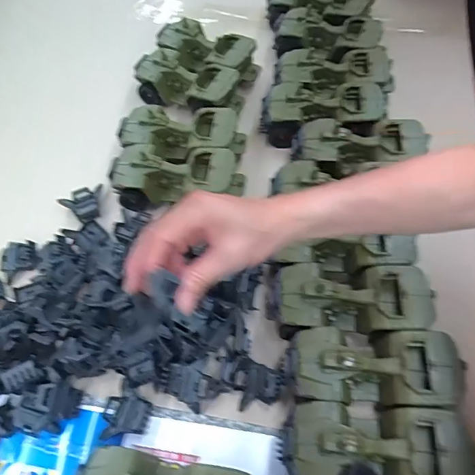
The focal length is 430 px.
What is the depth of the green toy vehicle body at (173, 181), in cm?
63.2
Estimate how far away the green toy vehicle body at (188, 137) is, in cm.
66.3
